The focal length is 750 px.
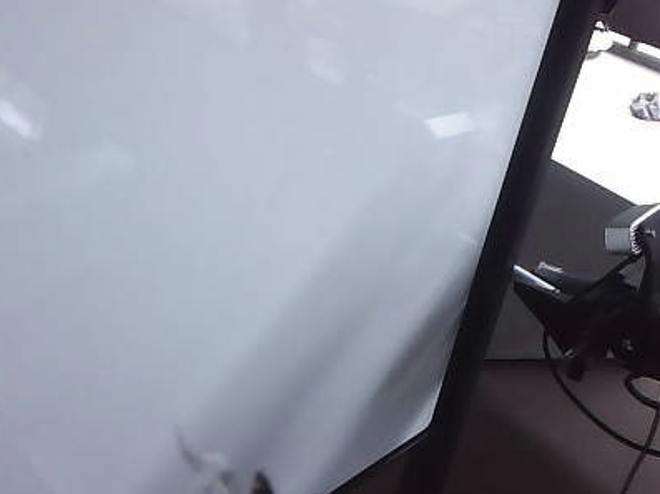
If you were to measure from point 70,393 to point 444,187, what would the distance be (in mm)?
300

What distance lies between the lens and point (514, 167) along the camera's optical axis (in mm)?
615

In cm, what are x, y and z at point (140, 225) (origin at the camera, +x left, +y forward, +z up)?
(9.4, 37.0, 1.1)

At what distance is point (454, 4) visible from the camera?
45.8cm

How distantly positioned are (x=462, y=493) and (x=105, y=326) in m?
1.376

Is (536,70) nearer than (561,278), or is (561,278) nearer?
(536,70)

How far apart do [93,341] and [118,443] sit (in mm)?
83

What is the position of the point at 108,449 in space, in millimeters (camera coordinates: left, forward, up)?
(126, 438, -116)

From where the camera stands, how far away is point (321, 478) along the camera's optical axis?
656 mm

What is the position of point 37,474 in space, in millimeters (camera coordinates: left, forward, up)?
(155, 406, -120)

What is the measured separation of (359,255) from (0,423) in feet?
0.820

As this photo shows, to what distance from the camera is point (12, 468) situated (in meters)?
0.391

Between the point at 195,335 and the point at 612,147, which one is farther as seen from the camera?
the point at 612,147

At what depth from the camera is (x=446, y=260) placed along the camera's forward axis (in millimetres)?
621

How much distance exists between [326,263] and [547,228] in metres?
1.270

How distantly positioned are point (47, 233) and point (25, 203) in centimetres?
2.0

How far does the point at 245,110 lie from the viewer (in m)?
0.380

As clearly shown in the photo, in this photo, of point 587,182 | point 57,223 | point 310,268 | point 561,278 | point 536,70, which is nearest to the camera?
point 57,223

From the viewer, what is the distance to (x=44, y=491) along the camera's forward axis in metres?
0.416

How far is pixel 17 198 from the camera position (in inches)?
12.42

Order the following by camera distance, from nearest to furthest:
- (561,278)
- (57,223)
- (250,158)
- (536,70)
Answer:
(57,223)
(250,158)
(536,70)
(561,278)

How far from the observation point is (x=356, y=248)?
519 millimetres
